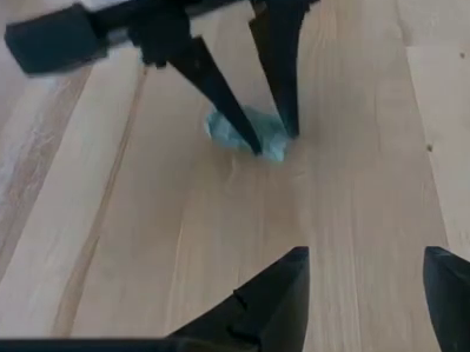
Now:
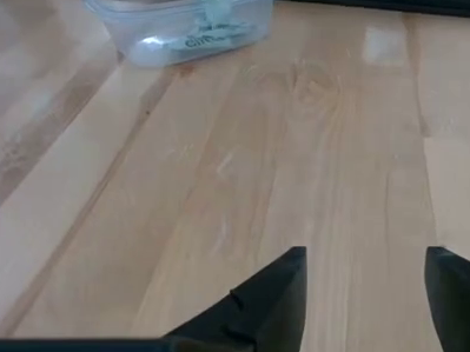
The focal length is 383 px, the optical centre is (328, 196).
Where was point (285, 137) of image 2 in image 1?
hidden
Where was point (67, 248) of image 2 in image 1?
[108, 206]
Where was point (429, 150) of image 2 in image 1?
[412, 57]
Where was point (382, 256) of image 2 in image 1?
[377, 164]
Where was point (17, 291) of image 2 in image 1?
[79, 246]
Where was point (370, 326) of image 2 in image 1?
[373, 224]
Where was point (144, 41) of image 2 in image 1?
hidden
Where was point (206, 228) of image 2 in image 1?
[219, 168]
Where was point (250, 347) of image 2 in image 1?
on the gripper
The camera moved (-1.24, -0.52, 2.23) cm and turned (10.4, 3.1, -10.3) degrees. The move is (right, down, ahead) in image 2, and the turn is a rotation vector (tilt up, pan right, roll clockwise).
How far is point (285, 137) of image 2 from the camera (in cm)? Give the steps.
In image 1: hidden, so can't triangulate
Estimated depth ≈ 25.3 cm
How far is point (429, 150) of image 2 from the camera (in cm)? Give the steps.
In image 1: (412, 57)
Lens distortion: small
Without the rotation = (412, 57) rotated by (-10.4, -3.1, 10.3) degrees = (404, 147)
Shift in x = 404 - 429 = -25 px
Pixels from centre = 404 - 328 = 76 px
Depth = (focal length × move right - pixels from centre × move ahead) / shift = (383 × (-1.24) - 76 × 2.23) / (-25) = (-474.92 - 169.48) / (-25) = -644.4 / (-25) = 25.8 cm
